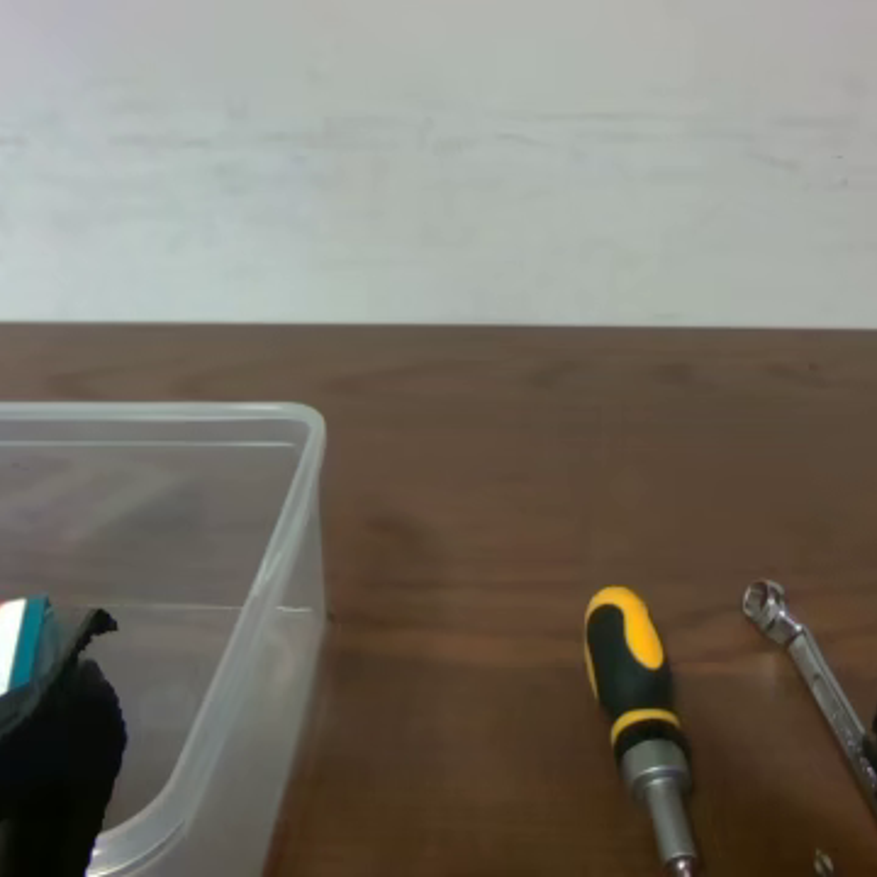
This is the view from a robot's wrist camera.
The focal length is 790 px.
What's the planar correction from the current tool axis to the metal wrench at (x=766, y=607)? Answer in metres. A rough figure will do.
right 0.12 m / down 0.14 m
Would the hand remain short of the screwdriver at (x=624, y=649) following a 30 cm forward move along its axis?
no
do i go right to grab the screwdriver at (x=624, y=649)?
yes
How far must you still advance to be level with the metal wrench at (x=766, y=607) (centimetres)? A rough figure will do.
21 cm
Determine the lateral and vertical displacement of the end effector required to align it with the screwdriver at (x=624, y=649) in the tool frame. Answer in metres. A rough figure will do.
right 0.05 m / down 0.12 m
